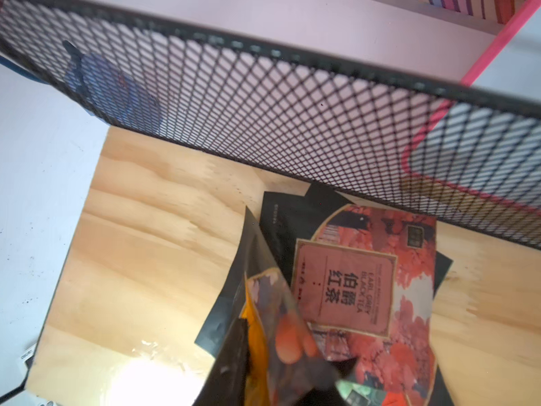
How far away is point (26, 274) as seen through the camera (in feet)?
1.074

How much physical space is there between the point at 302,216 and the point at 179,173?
0.076 m

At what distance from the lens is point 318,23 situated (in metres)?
0.317

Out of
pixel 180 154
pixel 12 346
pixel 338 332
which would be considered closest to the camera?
pixel 338 332

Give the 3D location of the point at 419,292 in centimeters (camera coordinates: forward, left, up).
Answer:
(11.3, -7.6, -4.2)

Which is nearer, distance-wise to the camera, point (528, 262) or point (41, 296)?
point (528, 262)

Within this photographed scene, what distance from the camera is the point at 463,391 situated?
11.5cm

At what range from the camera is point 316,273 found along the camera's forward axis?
0.384 feet

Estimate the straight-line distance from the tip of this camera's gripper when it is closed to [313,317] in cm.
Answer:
2.8

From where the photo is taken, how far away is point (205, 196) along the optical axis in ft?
0.442

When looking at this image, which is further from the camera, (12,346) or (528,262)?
(12,346)

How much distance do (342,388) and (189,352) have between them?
0.322ft

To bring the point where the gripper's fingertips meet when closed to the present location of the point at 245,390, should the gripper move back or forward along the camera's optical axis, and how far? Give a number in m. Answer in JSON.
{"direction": "back", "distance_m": 0.034}

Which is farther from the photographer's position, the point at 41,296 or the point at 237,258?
the point at 41,296

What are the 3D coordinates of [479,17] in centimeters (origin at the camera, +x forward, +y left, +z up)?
(29.3, -27.8, 22.9)

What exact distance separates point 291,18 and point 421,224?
0.331 meters

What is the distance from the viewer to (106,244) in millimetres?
135

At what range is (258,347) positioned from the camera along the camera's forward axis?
0.250ft

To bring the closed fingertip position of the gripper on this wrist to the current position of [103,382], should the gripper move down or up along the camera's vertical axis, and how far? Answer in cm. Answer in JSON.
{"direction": "down", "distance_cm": 4.4}

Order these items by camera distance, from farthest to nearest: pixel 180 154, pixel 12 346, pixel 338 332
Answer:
pixel 12 346
pixel 180 154
pixel 338 332

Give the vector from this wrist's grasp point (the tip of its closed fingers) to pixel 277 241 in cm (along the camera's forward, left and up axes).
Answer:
(2.7, -0.1, 3.1)

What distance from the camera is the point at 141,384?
0.426 feet

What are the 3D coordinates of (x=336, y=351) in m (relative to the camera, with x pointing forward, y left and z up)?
(0.113, -0.033, -0.069)

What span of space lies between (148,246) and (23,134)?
386 millimetres

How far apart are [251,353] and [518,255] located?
0.145m

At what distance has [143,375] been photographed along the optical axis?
12.9 cm

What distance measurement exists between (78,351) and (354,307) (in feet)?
0.511
